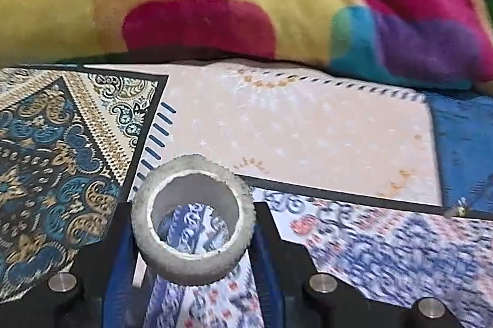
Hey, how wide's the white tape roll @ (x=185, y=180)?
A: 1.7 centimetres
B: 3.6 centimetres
B
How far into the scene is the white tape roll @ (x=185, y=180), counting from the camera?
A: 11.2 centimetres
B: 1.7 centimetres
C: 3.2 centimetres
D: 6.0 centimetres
A
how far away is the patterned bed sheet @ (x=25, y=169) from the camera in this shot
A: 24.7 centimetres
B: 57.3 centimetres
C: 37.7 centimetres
A
